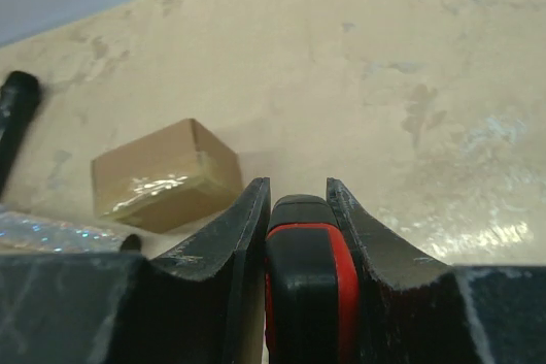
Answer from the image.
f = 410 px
Given the red-and-black utility knife and the box, return the one farther from the camera.
It's the box.

Edge to edge, how wide is the box? A rough figure will do.
Close to 15 cm.

